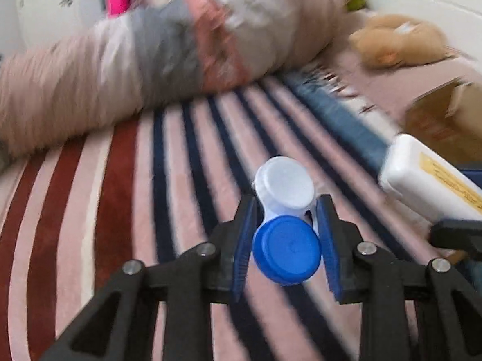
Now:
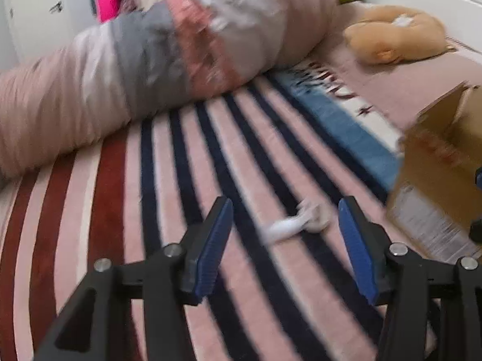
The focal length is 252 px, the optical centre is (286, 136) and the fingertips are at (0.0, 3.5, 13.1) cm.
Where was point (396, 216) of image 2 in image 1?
[395, 199]
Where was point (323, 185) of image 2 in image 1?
[327, 171]
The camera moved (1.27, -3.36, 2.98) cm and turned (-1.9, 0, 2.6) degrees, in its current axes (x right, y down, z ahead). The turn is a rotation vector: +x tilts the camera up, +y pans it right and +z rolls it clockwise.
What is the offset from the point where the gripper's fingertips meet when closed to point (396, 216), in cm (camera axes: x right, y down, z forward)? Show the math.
Match in image 1: (395, 199)
Lens distortion: too large to triangulate
Depth ~ 29.5 cm
Right of the camera ~ 14.4 cm
Down from the camera ~ 10.4 cm
Offset = (right, down, depth) - fingertips = (14.4, 10.4, 29.5) - (0.0, 3.5, 13.1) = (14.4, 6.9, 16.4) cm
Is that point where the fingertips would close? no
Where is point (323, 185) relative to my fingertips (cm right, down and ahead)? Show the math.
Match in image 1: (327, 171)
Lens distortion: small
With the camera's turn undone = (327, 171) rotated by (1.9, 0, -2.6) degrees = (328, 161)
Shift in y = 161 - 185 = -24 px
Pixels from centre = 161 - 136 = 25 px
Depth = (focal length * move down - pixels from centre * move ahead) / shift = (252 * (-3.36) - 25 * 2.98) / (-24) = (-846.72 - 74.5) / (-24) = -921.22 / (-24) = 38.4 cm
Right of the camera ~ 5.8 cm
Down from the camera ~ 7.6 cm
Offset = (right, down, depth) - fingertips = (5.8, 7.6, 38.4) - (0.0, 3.5, 13.1) = (5.8, 4.1, 25.3) cm
Is that point where the fingertips would close? no
